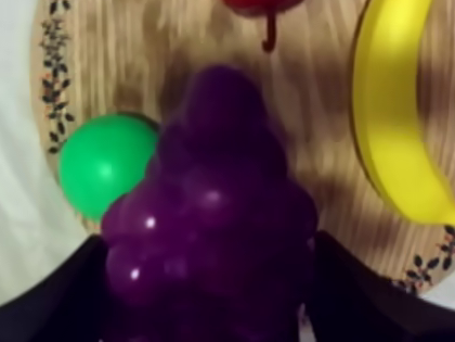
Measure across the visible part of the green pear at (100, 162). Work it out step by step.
True size ≈ 6.7 cm
Edges: (66, 197), (145, 118)
Size in pixels = sqrt((145 - 66)^2 + (197 - 118)^2) = 112 px
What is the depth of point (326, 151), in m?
0.241
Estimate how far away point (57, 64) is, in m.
0.276
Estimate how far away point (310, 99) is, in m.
0.235
